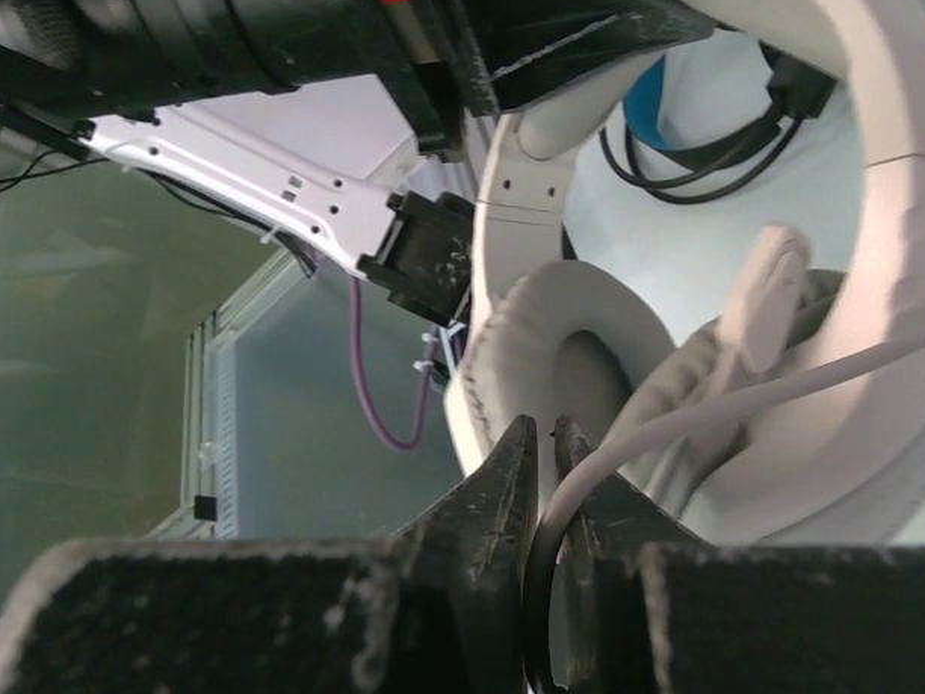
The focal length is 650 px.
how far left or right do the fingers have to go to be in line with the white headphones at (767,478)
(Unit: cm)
right by 4.9 cm
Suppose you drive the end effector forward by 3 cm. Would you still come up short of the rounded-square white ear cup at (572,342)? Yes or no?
yes
